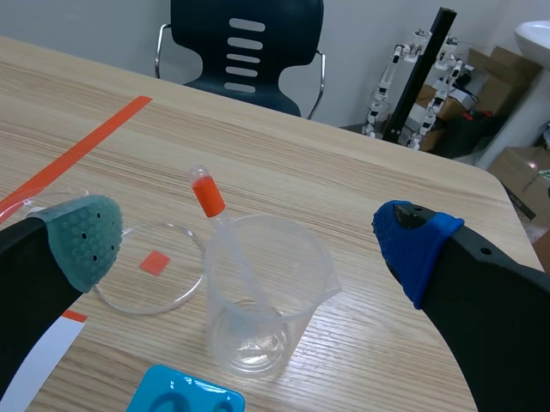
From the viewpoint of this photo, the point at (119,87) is 489 millimeters away.
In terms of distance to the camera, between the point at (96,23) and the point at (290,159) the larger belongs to the point at (96,23).
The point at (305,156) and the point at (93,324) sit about 310 millimeters from each other.
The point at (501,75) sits 1841 millimeters from the camera.
